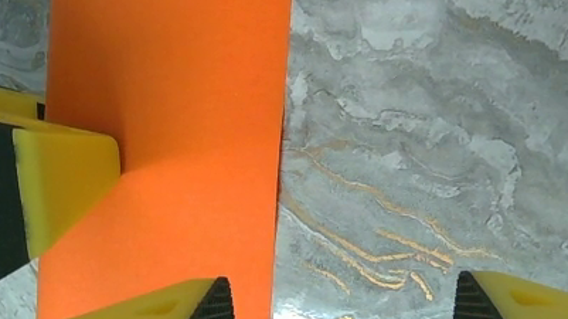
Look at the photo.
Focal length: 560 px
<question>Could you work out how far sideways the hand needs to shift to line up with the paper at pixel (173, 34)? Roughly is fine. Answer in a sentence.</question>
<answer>The TCP must translate sideways to align with the paper at pixel (173, 34), by 2 inches left.</answer>
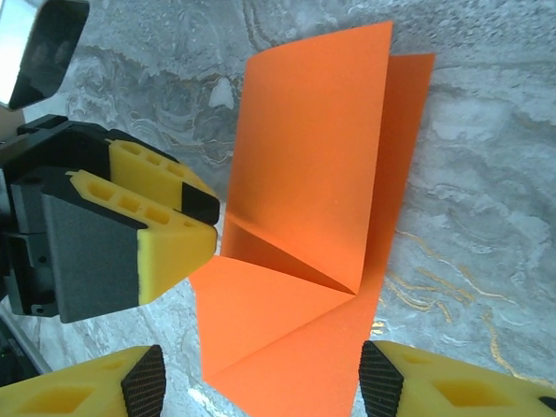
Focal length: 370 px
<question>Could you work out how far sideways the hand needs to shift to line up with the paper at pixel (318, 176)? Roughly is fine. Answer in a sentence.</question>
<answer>The TCP must translate sideways to align with the paper at pixel (318, 176), by 1 inch right.</answer>
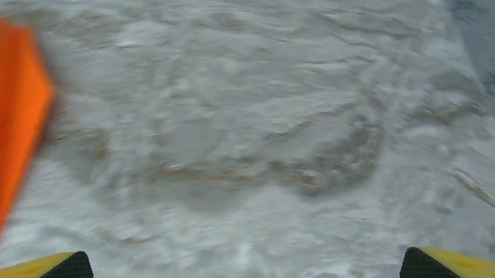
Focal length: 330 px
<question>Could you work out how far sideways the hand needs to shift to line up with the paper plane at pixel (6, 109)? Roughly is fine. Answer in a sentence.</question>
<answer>The TCP must translate sideways to align with the paper plane at pixel (6, 109), by 8 inches left.</answer>
